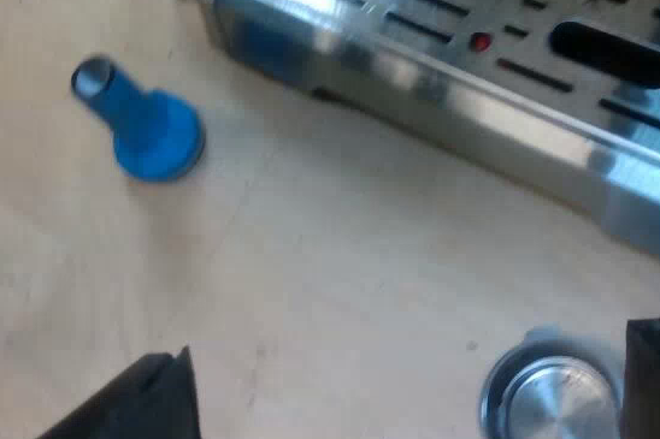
<question>How far is the pale wooden table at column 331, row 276 from where the picture was taken?</question>
<answer>37.3 centimetres</answer>
<question>Checking: how far is the metal holder from my camera right now?</question>
<answer>31.2 centimetres</answer>
<question>What's the camera's distance to the blue tamper?</question>
<answer>39.1 centimetres</answer>
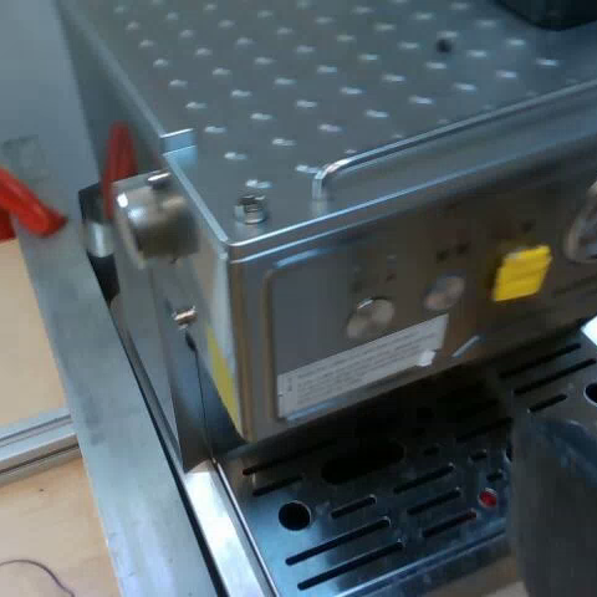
<question>How far is the metal rail from where the picture was taken?</question>
<answer>53.4 centimetres</answer>
<question>Checking: how far is the metal knob from my camera right now?</question>
<answer>28.7 centimetres</answer>
<question>What's the camera's distance to the espresso machine?</question>
<answer>26.0 centimetres</answer>
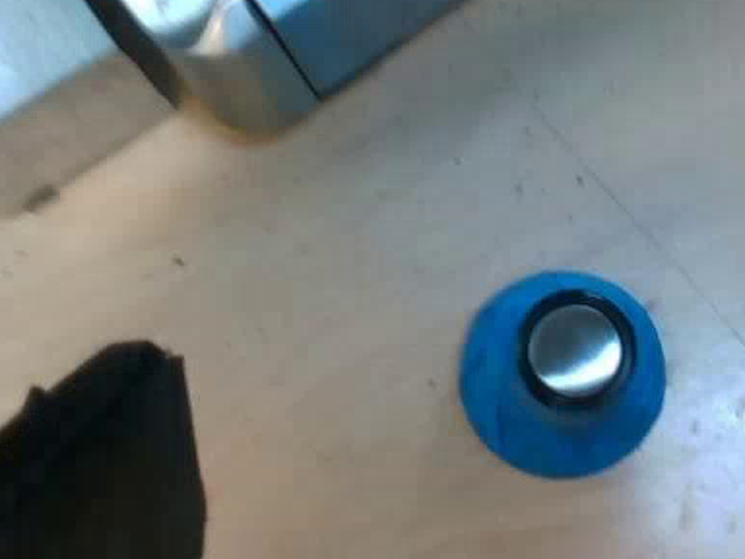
<question>How far is the blue tamper from where the picture was taken?</question>
<answer>22.8 centimetres</answer>
